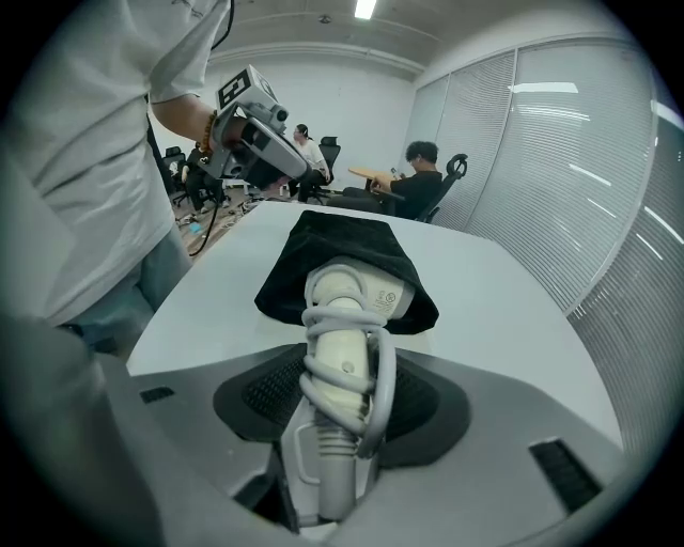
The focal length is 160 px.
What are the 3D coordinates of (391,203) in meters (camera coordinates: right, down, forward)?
(0.340, -0.460, 1.060)

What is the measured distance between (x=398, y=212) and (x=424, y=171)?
414mm

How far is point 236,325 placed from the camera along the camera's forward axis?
17.2 cm

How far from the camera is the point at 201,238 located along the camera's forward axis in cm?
143.2

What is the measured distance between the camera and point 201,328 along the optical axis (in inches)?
6.18

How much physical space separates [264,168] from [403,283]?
245 millimetres

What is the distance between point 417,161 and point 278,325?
1481 millimetres

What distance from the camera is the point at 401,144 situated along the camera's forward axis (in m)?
2.477

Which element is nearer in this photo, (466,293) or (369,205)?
(466,293)

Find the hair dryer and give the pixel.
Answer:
(354, 295)

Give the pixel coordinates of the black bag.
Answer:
[354, 241]

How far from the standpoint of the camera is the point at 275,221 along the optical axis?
384mm

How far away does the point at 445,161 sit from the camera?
1467mm

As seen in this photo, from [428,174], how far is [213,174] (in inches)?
51.28

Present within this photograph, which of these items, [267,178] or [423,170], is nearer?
[267,178]

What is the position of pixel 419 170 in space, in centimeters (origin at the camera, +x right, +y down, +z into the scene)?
(63.0, -81.6, 114.3)

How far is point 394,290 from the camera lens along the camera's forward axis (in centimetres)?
16.8

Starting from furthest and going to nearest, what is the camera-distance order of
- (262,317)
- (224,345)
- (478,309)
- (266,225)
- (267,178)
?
(266,225) > (478,309) > (267,178) > (262,317) > (224,345)

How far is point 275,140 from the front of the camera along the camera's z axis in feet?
0.509
